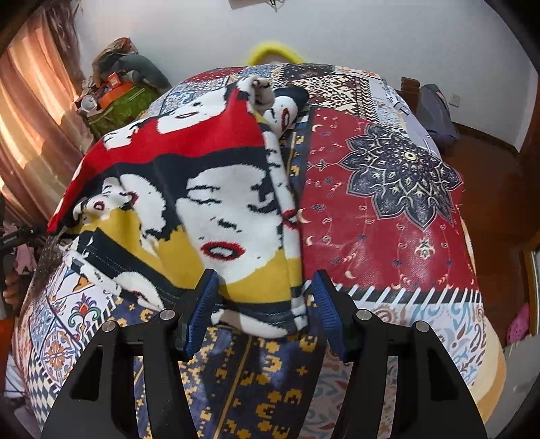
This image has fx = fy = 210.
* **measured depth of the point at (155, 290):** 13.7 centimetres.
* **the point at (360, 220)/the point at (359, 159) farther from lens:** The point at (359, 159).
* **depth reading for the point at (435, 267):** 9.1 centimetres.
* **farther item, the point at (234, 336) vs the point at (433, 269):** The point at (234, 336).
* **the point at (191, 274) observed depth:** 12.8 centimetres.
